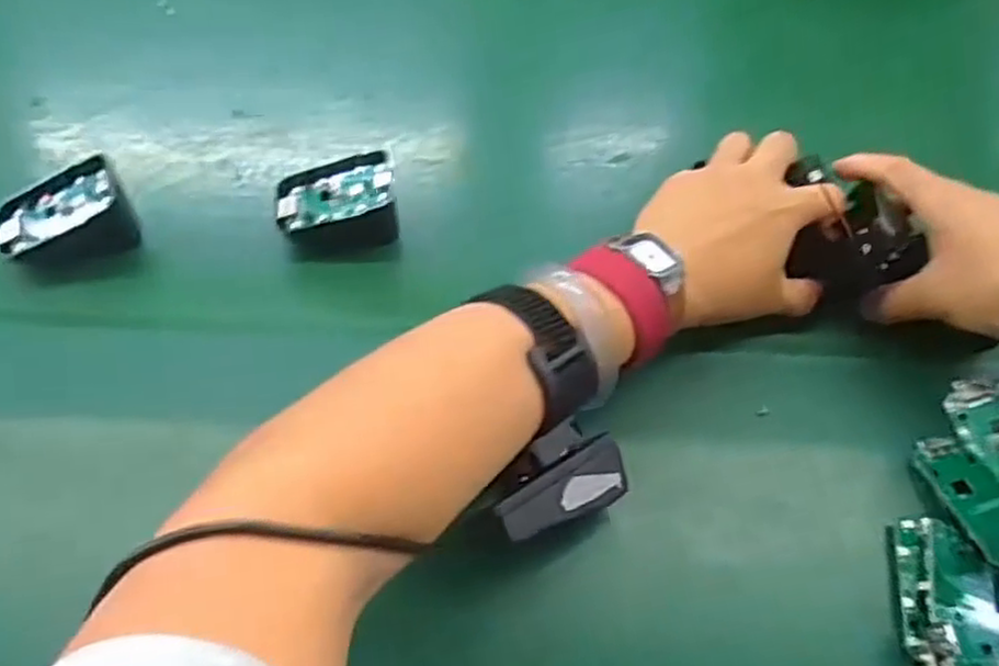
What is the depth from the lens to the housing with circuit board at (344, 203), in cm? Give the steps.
Edge pixels: (274, 203), (396, 203)
Real size parallel to the image plane ≈ 6.8 cm
Size in pixels = 396 − 274 = 122 px
Focal length ≈ 770 px
Depth = focal length × real size / size in pixels = 770 × 6.8 / 122 = 42.9 cm
